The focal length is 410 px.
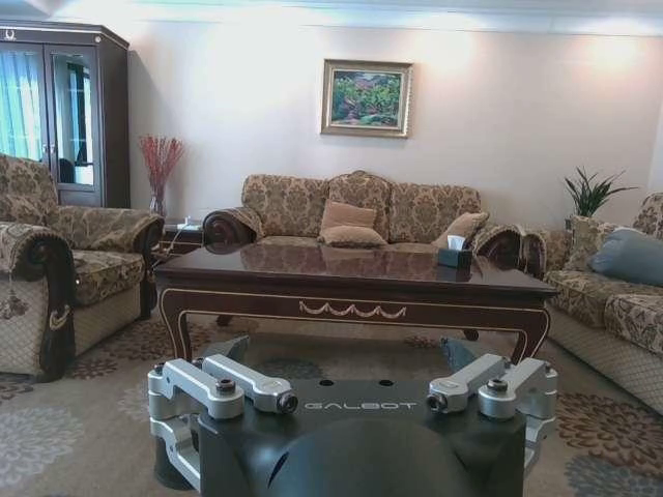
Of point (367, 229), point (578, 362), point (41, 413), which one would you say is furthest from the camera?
point (367, 229)

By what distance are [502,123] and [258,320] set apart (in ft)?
9.14

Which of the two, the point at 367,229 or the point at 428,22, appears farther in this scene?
the point at 428,22

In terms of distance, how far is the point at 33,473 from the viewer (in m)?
1.19

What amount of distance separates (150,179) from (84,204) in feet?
1.94

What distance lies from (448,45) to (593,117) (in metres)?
1.46

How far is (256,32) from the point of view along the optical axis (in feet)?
11.93

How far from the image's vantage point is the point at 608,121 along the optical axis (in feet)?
11.84

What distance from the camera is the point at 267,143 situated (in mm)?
3777

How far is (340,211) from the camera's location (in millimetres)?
3446

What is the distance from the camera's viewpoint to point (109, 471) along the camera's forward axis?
1.22 m

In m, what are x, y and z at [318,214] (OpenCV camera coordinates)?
(-0.067, -0.313, 3.512)

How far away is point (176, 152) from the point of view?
375.9 cm

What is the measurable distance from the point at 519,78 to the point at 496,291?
9.040ft

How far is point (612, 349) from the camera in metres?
1.90

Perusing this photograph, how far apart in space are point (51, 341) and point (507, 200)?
11.792 feet

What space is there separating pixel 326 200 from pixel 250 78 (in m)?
1.35

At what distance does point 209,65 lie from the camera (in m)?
3.70

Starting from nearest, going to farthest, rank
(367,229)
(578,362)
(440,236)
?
1. (578,362)
2. (367,229)
3. (440,236)

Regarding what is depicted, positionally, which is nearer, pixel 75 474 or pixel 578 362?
pixel 75 474

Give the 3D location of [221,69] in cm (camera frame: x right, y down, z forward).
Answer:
(-96.2, -166.2, 369.7)

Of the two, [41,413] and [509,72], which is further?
[509,72]

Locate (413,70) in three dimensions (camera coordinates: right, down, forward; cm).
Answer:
(78.5, -161.9, 362.3)
